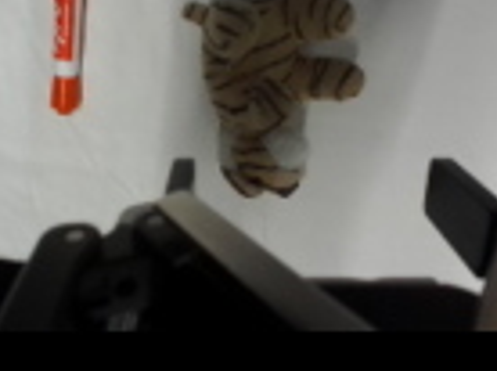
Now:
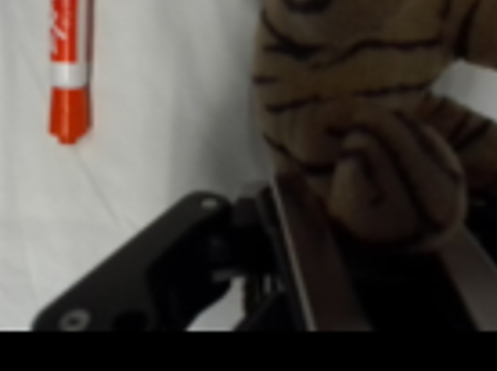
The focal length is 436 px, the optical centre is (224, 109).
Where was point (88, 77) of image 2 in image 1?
[80, 69]
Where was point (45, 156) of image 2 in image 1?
[46, 121]
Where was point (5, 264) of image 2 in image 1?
[16, 193]
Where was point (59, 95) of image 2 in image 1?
[58, 81]
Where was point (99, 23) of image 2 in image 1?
[88, 31]
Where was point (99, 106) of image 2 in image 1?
[87, 89]
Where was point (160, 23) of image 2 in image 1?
[133, 35]
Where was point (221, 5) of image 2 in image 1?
[177, 26]
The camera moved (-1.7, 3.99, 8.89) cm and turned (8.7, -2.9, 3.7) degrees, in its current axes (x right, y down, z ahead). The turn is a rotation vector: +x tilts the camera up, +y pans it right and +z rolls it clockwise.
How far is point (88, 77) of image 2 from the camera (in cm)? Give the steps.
Match in image 1: (80, 69)
Lens distortion: small
Without the rotation = (80, 69) rotated by (-8.7, 2.9, -3.7) degrees = (104, 144)
Shift in y = 144 - 77 = 67 px
Pixels from centre = 144 - 109 = 35 px
Depth = (focal length · move down - pixels from centre · move ahead) / shift = (436 · 3.99 - 35 · 8.89) / 67 = (1739.64 - 311.15) / 67 = 1428.49 / 67 = 21.3 cm
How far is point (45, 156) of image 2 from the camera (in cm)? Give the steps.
Match in image 1: (46, 121)
Lens distortion: small
Without the rotation = (46, 121) rotated by (-8.7, 2.9, -3.7) degrees = (72, 198)
Shift in y = 198 - 156 = 42 px
Pixels from centre = 198 - 109 = 89 px
Depth = (focal length · move down - pixels from centre · move ahead) / shift = (436 · 3.99 - 89 · 8.89) / 42 = (1739.64 - 791.21) / 42 = 948.43 / 42 = 22.6 cm
